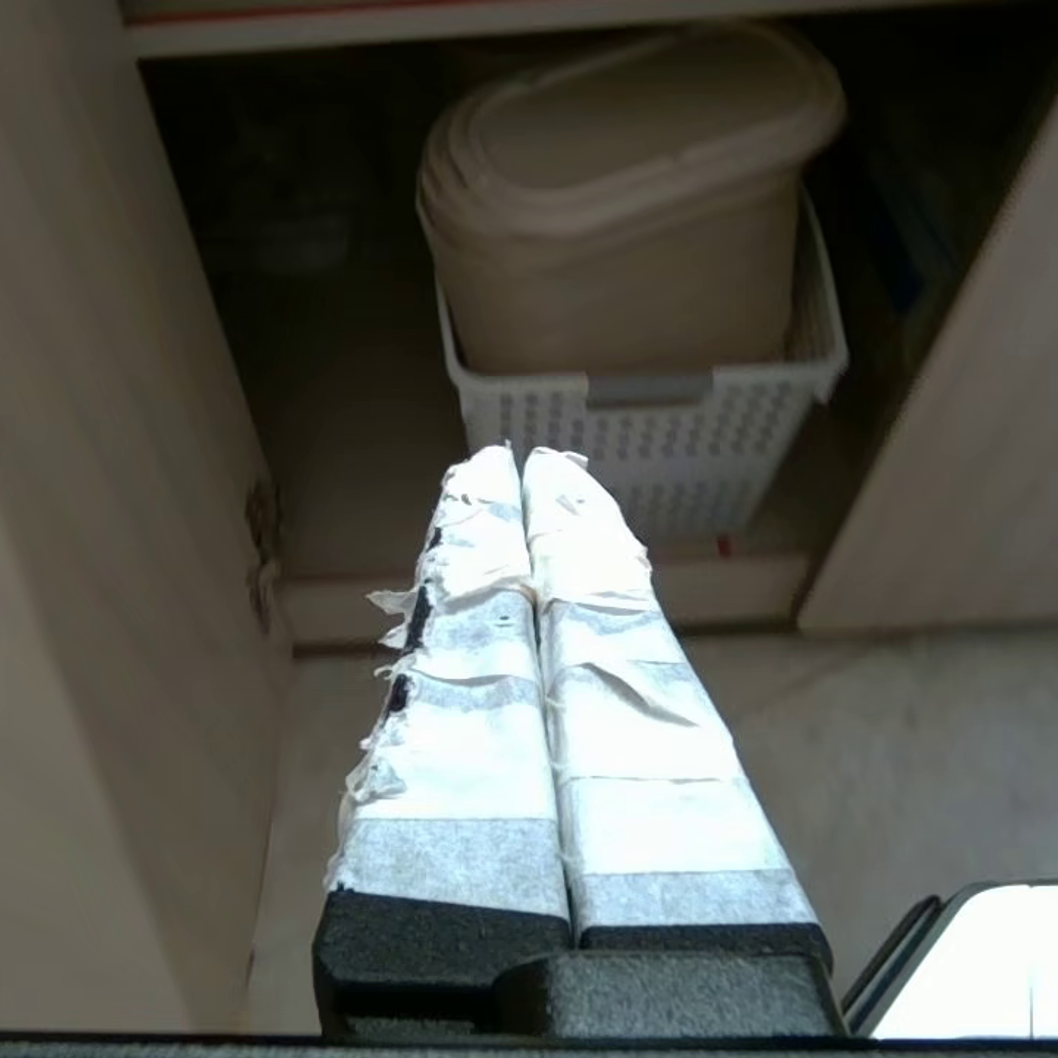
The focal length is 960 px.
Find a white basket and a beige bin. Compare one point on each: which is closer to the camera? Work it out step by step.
White basket: at (682, 438), depth: about 65.6 cm
Beige bin: at (610, 171), depth: about 52.2 cm
Depths: 52.2 < 65.6
Closer: beige bin
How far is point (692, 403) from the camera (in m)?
0.62
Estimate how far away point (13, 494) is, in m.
0.34
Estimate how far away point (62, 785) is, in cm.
37.8
